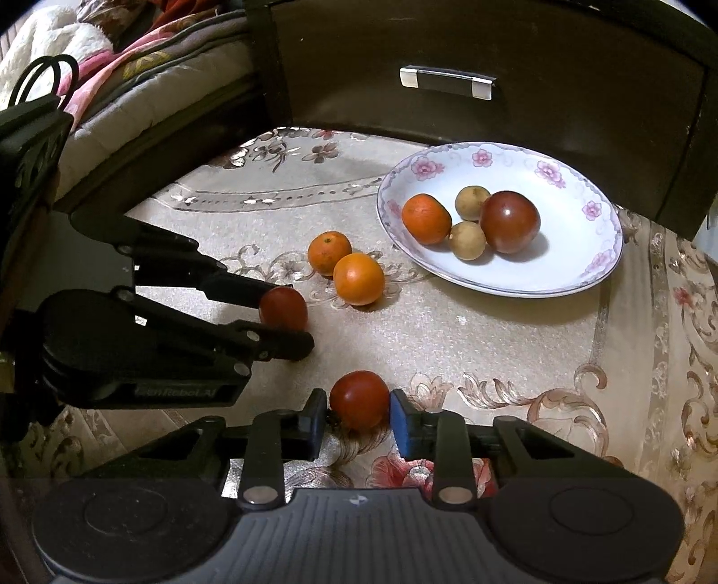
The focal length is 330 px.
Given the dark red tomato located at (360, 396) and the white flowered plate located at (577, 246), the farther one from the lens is the white flowered plate.
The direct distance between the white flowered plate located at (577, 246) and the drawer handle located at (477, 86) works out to sixteen centimetres.
